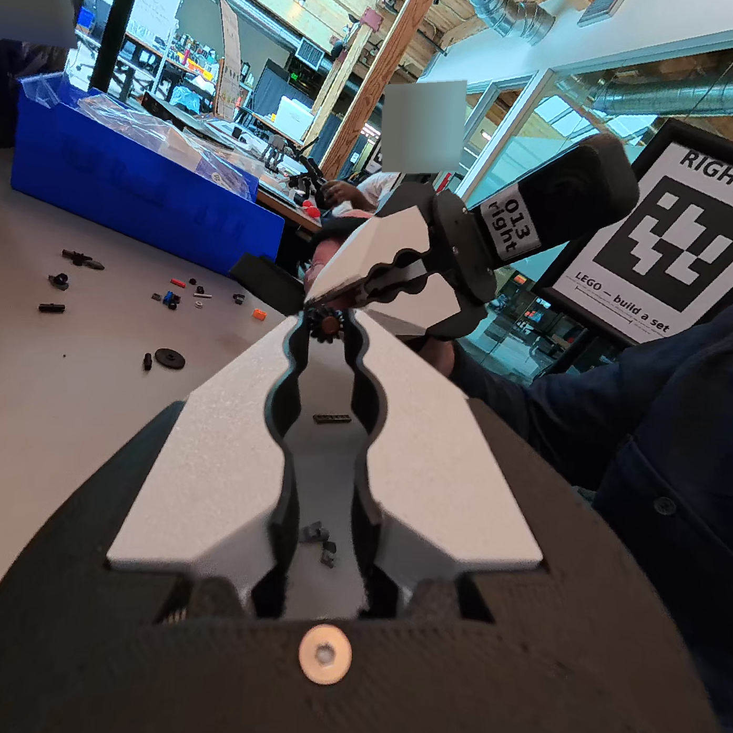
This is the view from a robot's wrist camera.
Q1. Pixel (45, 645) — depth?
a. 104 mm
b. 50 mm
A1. b. 50 mm

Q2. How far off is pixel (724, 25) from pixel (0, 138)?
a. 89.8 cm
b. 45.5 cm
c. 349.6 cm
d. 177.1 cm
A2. c. 349.6 cm

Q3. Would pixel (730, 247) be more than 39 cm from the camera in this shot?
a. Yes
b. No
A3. a. Yes

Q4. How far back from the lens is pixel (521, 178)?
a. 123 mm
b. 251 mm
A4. b. 251 mm

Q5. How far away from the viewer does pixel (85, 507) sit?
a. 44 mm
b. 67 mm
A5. b. 67 mm

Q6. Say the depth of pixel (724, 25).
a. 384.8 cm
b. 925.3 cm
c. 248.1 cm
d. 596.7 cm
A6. c. 248.1 cm

